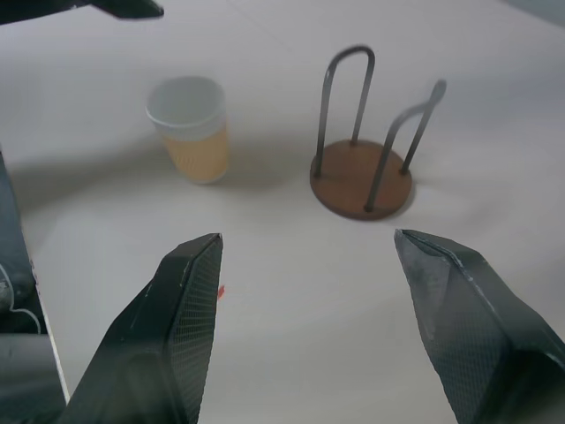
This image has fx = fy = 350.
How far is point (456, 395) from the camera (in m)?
0.07
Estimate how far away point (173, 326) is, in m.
0.06
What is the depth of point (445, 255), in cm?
7.6
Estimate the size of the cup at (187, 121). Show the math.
Physical size ≈ 9.6 cm
Edge pixels: (184, 77), (191, 179)
Size in the image = √((191 − 184)² + (179 − 77)²) = 102 px
